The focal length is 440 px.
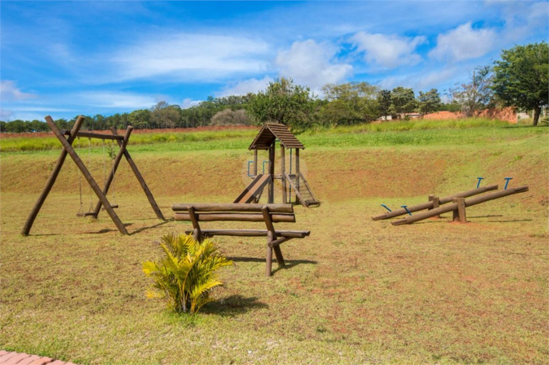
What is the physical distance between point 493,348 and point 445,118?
66.9 m

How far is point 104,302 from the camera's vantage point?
598cm

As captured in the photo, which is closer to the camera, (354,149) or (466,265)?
(466,265)

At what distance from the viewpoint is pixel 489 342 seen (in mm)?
4684

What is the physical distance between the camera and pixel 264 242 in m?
10.0

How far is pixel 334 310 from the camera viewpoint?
5.62 meters

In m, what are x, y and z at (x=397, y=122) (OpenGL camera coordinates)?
(11.26, 5.49, -40.38)

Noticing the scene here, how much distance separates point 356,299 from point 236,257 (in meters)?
3.08

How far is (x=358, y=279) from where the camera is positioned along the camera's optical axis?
6.96 metres

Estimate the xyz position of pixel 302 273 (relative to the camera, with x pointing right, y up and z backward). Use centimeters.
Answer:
(46, -152, -741)

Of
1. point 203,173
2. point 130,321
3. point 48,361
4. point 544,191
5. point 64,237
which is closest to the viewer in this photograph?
point 48,361

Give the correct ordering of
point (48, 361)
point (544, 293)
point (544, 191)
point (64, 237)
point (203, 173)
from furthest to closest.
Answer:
point (203, 173) → point (544, 191) → point (64, 237) → point (544, 293) → point (48, 361)

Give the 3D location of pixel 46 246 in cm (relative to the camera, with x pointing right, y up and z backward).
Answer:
(-499, -141, -968)

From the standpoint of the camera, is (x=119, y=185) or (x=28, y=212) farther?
(x=119, y=185)

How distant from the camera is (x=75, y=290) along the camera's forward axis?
6.52 meters

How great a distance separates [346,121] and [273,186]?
161ft

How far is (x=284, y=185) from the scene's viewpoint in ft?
57.2

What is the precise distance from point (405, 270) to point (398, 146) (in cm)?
2017

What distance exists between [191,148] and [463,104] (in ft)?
147

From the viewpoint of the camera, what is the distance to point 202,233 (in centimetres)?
809

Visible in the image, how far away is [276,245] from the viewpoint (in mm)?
7547

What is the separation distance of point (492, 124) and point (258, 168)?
77.9 ft

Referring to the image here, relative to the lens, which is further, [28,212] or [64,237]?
[28,212]
